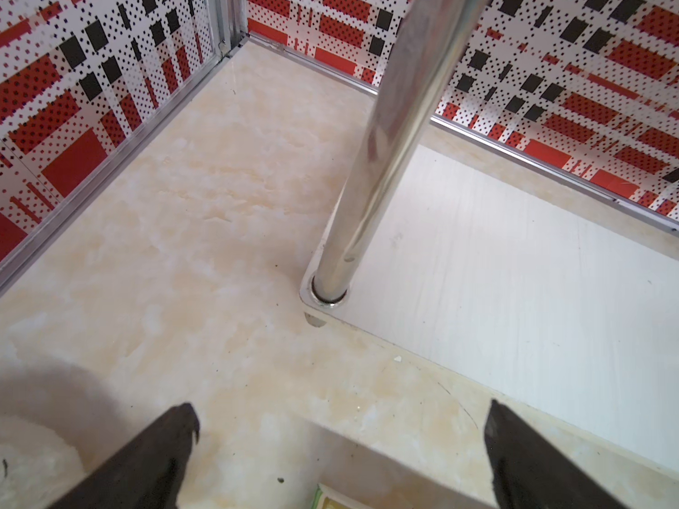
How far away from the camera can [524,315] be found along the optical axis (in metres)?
0.257

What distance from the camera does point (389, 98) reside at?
0.094 m

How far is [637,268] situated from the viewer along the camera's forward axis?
307 millimetres

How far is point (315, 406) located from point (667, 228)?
0.595m

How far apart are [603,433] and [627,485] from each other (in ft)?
0.366

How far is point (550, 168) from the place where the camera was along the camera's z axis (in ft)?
1.586

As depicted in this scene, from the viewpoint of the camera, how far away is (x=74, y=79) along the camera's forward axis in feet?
0.955

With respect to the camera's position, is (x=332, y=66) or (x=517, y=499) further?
(x=332, y=66)

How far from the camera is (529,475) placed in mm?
73

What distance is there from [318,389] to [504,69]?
0.453 m

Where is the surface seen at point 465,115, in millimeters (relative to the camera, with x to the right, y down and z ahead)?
(202, -208, 487)

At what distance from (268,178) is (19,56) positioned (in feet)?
0.716

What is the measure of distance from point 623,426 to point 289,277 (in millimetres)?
286

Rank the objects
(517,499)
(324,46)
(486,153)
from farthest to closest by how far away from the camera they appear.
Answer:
(324,46) > (486,153) > (517,499)

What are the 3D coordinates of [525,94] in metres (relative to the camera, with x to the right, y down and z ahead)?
(0.266, -0.216, 0.437)

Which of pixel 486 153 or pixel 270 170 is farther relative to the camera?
pixel 486 153

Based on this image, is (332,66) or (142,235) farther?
(332,66)

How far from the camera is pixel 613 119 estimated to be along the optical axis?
426 millimetres

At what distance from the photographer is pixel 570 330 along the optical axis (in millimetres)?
260

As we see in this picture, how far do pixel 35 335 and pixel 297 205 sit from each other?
0.241m

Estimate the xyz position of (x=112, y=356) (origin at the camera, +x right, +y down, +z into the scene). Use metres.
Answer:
(-0.179, 0.075, 0.240)

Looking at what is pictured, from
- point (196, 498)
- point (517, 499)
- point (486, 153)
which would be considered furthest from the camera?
point (486, 153)

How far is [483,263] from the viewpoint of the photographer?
27.1 cm
